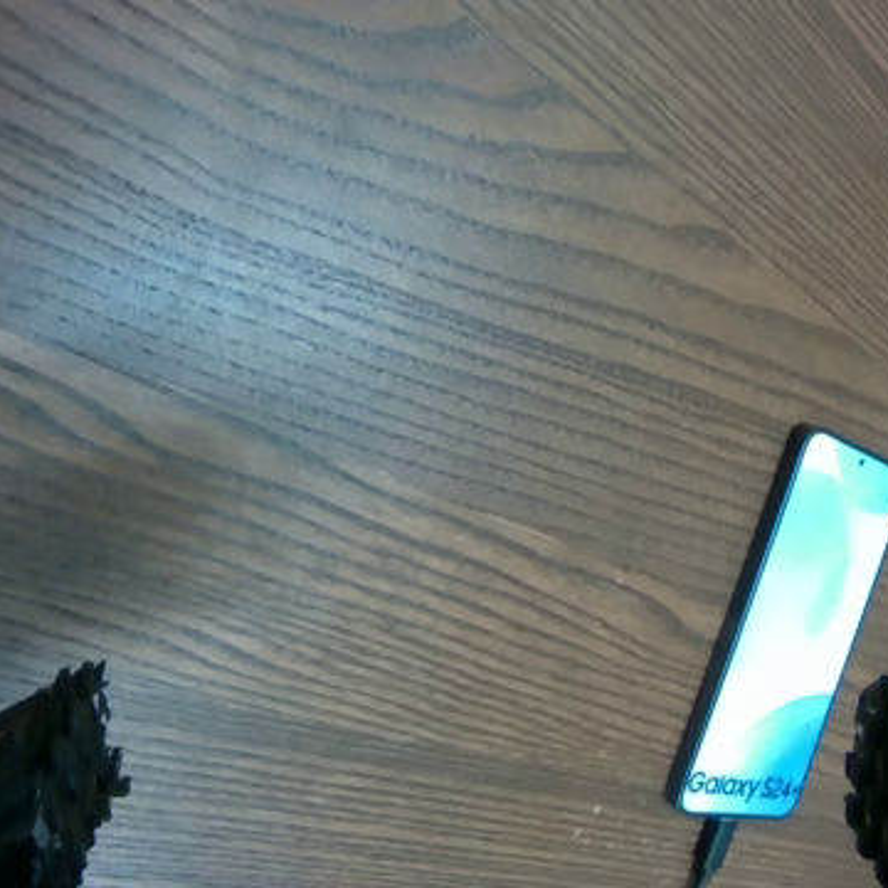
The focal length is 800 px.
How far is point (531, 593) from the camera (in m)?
0.26
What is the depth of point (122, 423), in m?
0.18
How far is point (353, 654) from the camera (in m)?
0.23
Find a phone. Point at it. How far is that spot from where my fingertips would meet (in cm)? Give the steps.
Where the fingertips would meet: at (482, 730), depth ≈ 9.5 cm
Phone: at (837, 497), depth ≈ 31.5 cm
Forward = object depth - fingertip depth = 31.5 - 9.5 = 22.0 cm
Right of the fingertips ≈ 13.8 cm
Down from the fingertips ≈ -1.4 cm
Straight-line distance = √(forward² + right² + down²) = √(22.0² + 13.8² + (-1.4)²) = 26.0 cm
